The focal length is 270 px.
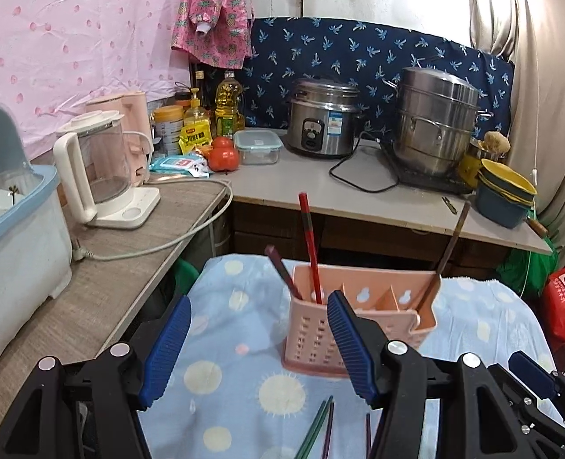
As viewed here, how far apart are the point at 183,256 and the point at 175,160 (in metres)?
0.28

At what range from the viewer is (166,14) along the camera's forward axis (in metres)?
0.69

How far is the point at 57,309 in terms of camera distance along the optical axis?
0.949 ft

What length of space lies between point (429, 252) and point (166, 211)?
0.77 metres

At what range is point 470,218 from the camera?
0.66 m

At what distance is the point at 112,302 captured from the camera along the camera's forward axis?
0.32m

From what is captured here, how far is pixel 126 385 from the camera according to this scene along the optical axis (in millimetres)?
58

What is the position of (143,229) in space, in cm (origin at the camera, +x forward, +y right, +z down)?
(47.1, -26.7, 0.0)

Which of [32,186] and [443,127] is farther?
[443,127]

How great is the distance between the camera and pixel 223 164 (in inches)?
29.14

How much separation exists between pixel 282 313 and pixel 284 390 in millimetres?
130

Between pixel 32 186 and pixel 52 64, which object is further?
pixel 52 64

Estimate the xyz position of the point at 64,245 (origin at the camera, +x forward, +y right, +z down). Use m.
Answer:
(0.299, -0.315, 0.025)

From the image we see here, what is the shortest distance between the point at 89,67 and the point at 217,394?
30.87 inches

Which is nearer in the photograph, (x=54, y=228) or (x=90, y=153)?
(x=54, y=228)

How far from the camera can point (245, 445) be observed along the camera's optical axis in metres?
0.24

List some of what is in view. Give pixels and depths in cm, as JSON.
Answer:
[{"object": "kettle", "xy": [99, 168], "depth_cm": 48.1}, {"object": "pink perforated utensil holder", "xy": [314, 326], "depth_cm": 27.6}]

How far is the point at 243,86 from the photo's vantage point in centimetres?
106.9
